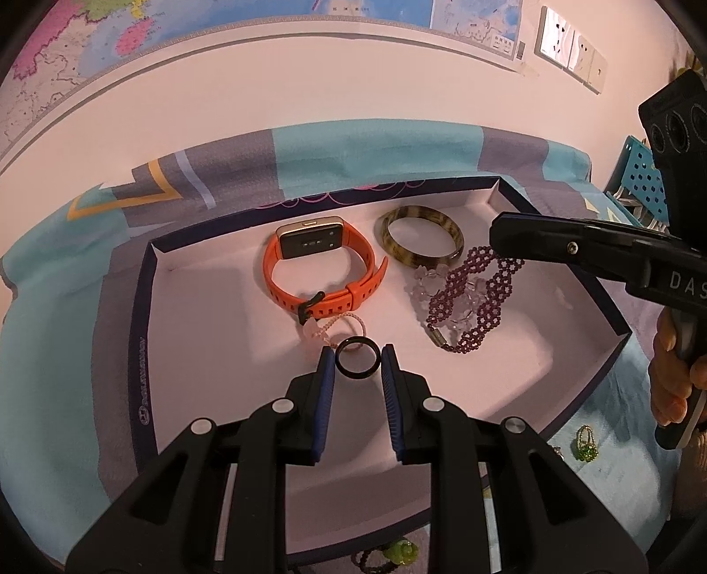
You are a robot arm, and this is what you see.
Q1. how far apart the orange watch at (321, 274) and the white tray at (146, 318)
In centimeters, please.
A1. about 11.1cm

Q2. how far apart point (449, 220) and point (160, 427)
In centimeters, please.
A2. about 22.9cm

Q3. how far apart point (149, 338) and point (220, 405)
In centimeters, please.
A3. about 5.5cm

Q4. how far apart point (322, 222) and point (585, 292)
In centimeters, please.
A4. about 20.8cm

Q5. Check if the orange watch at (321, 274) is closer to camera than the white tray at (146, 318). Reply YES or NO.
A5. NO

Q6. From this vantage point, how far off is point (585, 292)? In centimeters, please.
A6. about 15.8cm

Q7. How far back from the lens is point (220, 405)? In centimeters, please.
A7. about 11.3cm

